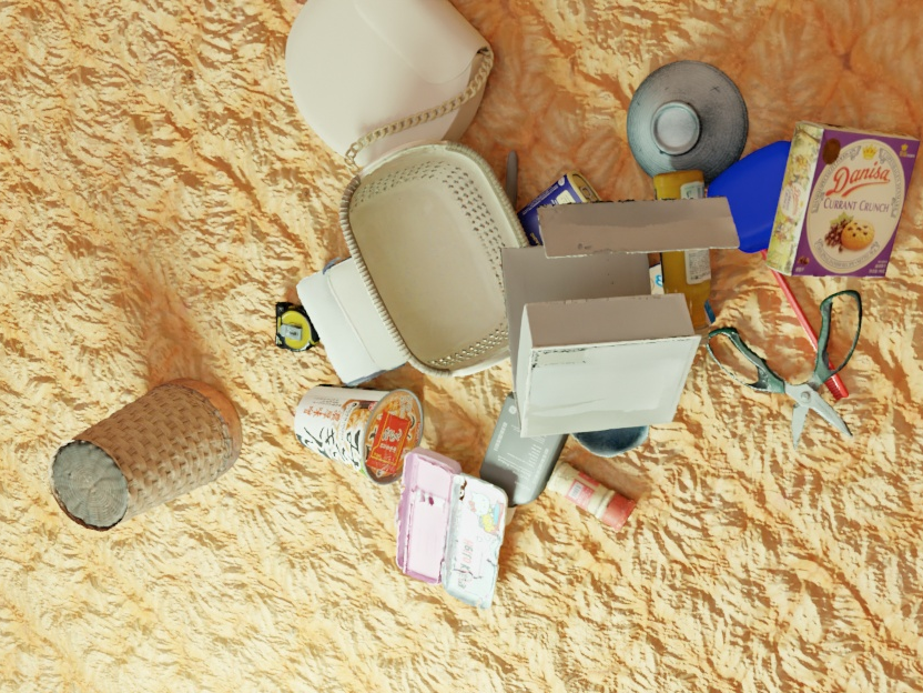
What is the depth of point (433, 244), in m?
1.060
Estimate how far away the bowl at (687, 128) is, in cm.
108.9
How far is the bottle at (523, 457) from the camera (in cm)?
126.9
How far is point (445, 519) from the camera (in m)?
1.290
